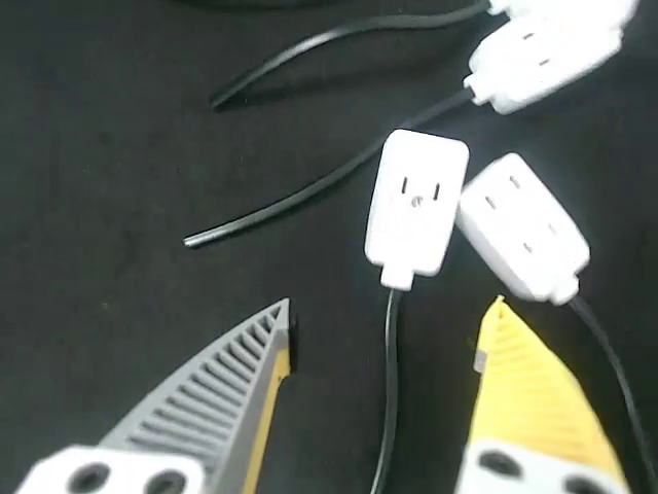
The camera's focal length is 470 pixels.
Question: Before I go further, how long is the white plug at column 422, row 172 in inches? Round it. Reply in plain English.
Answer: 2 in or so.

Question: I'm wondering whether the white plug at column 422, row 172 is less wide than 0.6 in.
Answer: No

